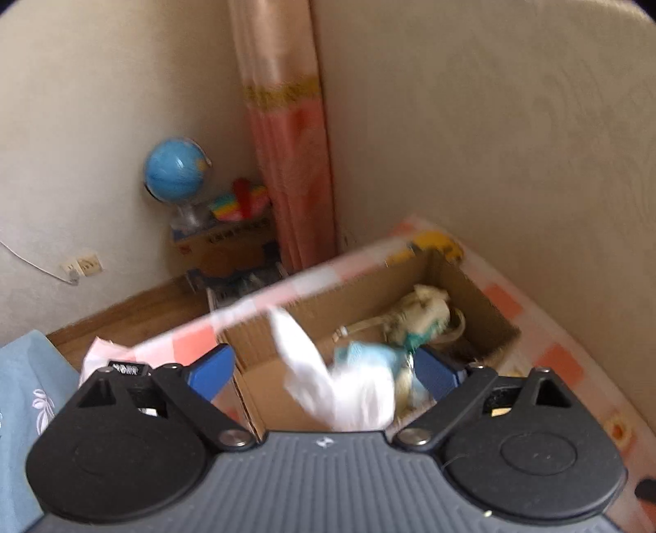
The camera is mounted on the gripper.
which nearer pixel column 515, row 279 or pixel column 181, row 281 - pixel column 515, row 279
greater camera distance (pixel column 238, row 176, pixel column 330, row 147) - pixel column 238, row 176
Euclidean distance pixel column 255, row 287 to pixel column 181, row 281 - 15in
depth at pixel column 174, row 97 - 31in
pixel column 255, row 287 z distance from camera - 40in
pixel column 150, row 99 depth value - 29in
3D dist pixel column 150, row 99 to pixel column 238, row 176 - 17in
